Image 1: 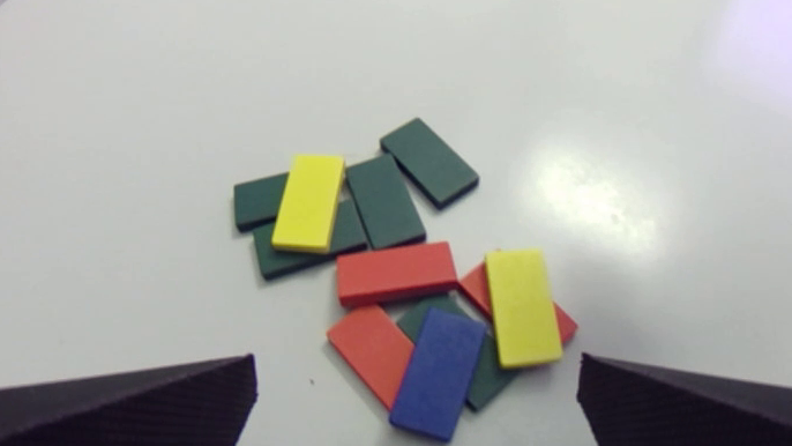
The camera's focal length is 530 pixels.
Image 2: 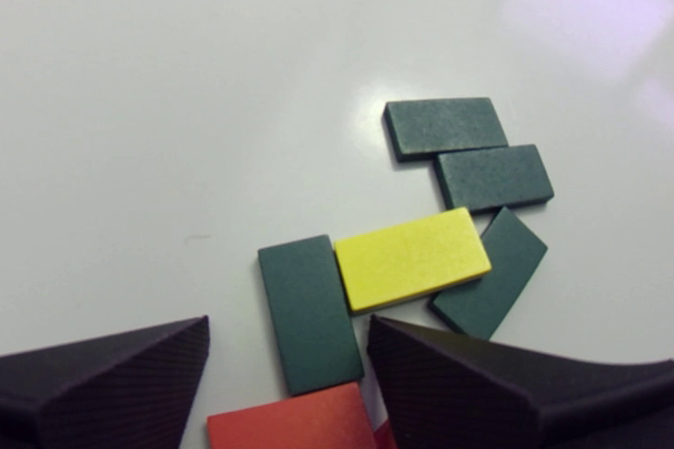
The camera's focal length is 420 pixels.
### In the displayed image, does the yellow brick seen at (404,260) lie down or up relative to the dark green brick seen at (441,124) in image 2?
down

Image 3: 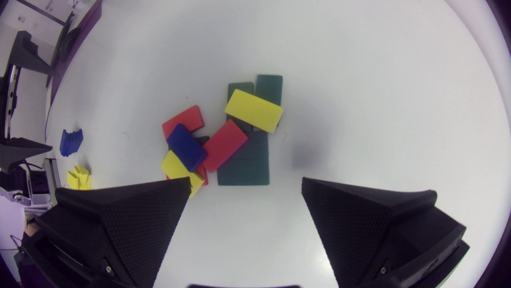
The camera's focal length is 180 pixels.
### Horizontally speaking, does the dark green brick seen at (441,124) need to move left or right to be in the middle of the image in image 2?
left

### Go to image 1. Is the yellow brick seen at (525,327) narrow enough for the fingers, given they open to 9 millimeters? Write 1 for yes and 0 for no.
0

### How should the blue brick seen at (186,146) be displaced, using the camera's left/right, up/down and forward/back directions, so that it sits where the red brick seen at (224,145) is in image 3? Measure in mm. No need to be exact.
right 33 / up 2 / back 5

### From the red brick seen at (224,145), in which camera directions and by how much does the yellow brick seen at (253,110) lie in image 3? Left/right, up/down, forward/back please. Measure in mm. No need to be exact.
right 22 / up 26 / back 3

